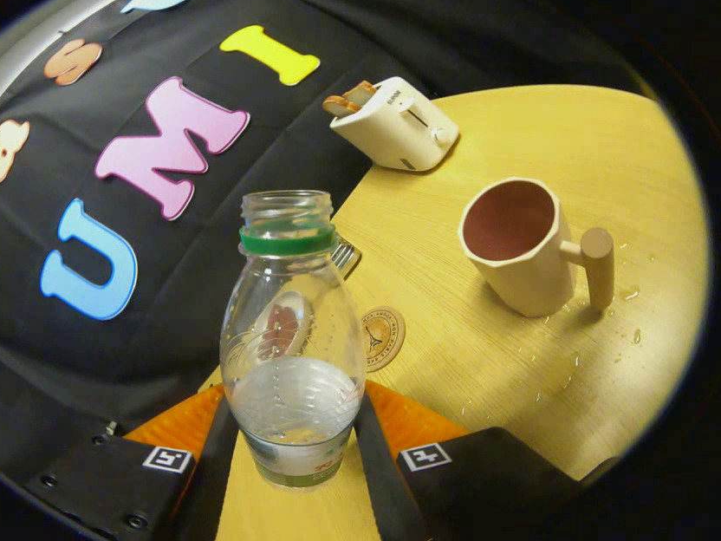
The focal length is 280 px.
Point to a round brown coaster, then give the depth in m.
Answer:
[384, 337], 0.331 m

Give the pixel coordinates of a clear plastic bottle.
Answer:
(291,335)

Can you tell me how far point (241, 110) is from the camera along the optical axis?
1.882 feet

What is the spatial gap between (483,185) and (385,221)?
199 millimetres

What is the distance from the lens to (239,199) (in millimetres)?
625

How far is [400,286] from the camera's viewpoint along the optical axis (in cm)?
37.1

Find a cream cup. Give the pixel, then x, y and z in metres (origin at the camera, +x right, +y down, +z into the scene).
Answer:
(522,244), at (0.160, -0.028, 0.242)

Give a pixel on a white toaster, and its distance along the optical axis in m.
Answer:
(399,122), 0.393 m

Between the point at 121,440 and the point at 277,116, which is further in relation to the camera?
the point at 277,116

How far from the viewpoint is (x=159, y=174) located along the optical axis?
51.9 cm

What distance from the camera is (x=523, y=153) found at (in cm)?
33.0

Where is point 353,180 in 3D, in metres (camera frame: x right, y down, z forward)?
(-0.013, -0.283, 0.751)

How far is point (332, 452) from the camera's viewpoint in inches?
4.07

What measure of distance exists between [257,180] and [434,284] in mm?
530

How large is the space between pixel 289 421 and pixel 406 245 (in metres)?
0.357

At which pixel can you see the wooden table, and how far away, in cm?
(518, 378), 19.3 cm

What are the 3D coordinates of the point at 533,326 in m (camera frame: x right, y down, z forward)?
(0.156, 0.055, 0.213)

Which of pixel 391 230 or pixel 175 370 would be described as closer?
pixel 391 230

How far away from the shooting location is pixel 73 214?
42.4 cm

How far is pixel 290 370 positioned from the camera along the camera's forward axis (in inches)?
3.41

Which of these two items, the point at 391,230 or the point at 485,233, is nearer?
the point at 485,233

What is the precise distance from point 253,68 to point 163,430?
0.892 metres
